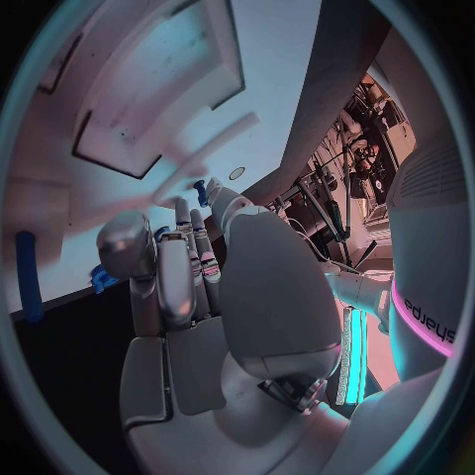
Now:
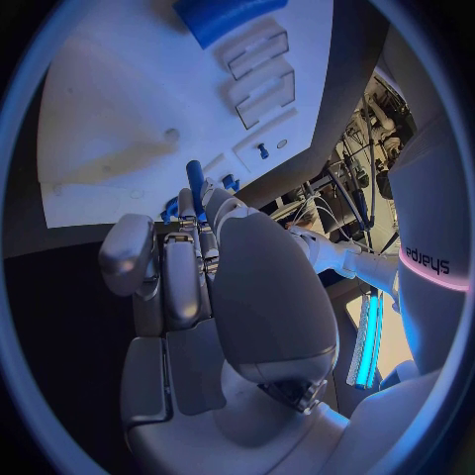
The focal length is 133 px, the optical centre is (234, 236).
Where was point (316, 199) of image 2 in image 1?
[287, 210]
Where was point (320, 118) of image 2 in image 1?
[294, 128]
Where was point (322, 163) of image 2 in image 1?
[292, 180]
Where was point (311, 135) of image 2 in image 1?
[281, 152]
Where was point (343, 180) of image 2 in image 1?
[313, 188]
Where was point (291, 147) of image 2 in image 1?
[251, 174]
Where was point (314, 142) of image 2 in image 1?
[284, 160]
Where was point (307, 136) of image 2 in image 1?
[275, 154]
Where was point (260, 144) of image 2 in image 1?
[199, 183]
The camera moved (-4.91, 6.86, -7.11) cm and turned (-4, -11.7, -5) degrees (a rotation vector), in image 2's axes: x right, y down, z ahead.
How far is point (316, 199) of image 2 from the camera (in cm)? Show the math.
In image 1: (287, 210)
Lens distortion: too large to triangulate
Depth ~ 126.8 cm
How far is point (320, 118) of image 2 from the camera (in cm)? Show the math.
In image 1: (294, 128)
Lens distortion: too large to triangulate
Depth ~ 18.9 cm
